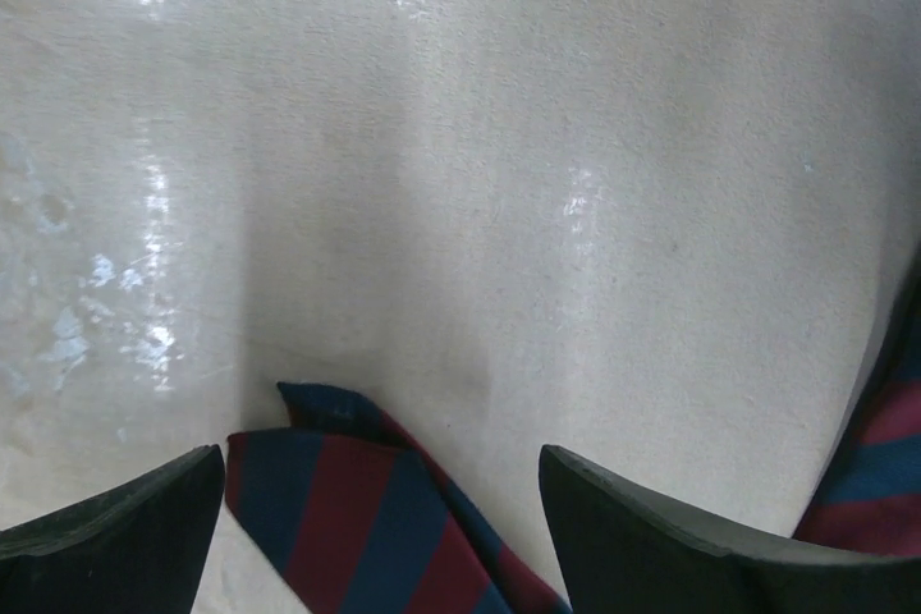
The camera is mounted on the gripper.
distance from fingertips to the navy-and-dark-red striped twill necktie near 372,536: 3.7 centimeters
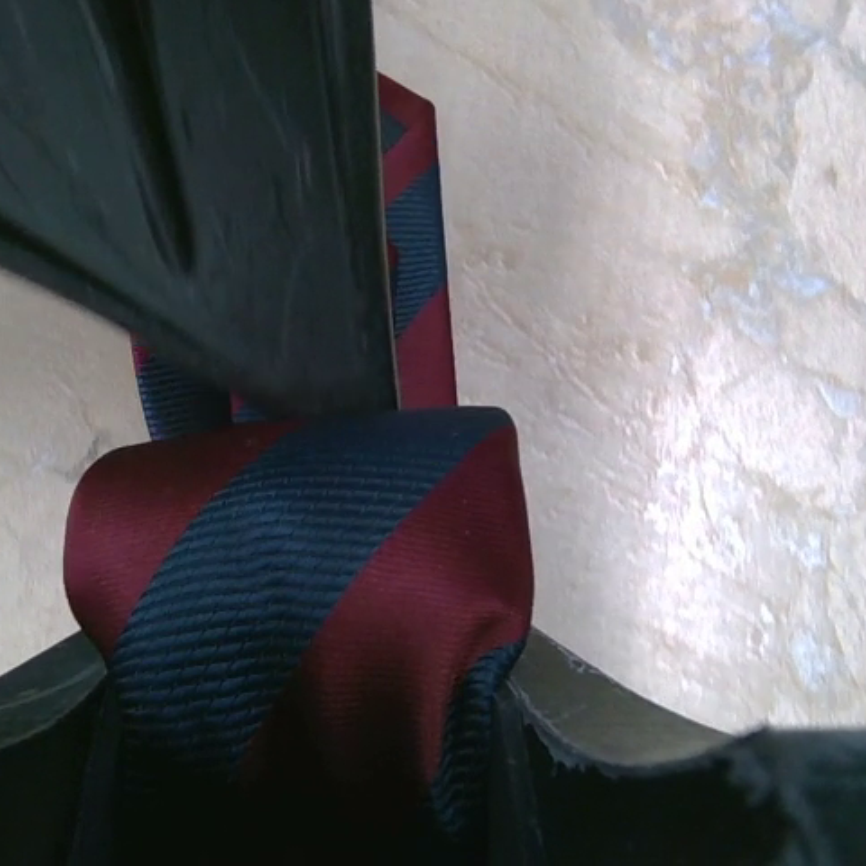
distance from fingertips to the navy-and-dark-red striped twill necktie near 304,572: 6.2 centimeters
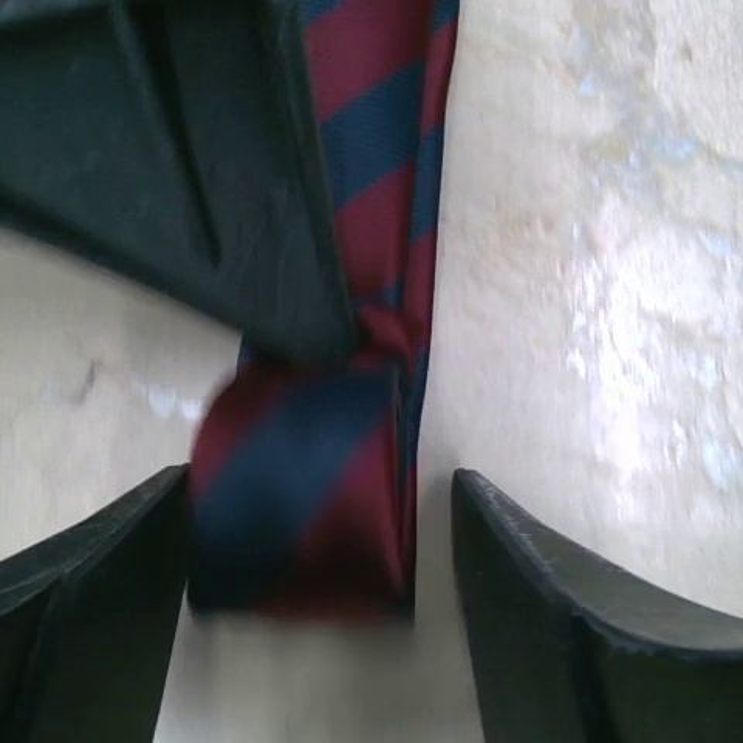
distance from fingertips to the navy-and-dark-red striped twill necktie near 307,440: 2.8 centimeters
